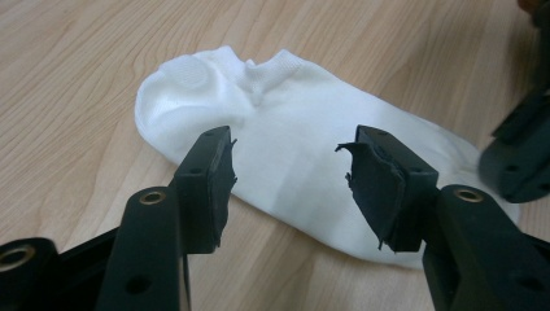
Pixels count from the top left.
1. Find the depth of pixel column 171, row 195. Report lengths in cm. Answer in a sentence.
The photo places pixel column 171, row 195 at a depth of 7.1 centimetres.
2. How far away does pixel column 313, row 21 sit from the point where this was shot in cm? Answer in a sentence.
The camera depth at pixel column 313, row 21 is 21.1 centimetres.
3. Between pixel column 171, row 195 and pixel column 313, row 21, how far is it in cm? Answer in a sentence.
In the real scene, pixel column 313, row 21 and pixel column 171, row 195 are separated by 18.7 centimetres, point to point.
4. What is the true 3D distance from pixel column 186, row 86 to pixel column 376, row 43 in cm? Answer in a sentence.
The 3D distance between pixel column 186, row 86 and pixel column 376, row 43 comes to 14.3 centimetres.
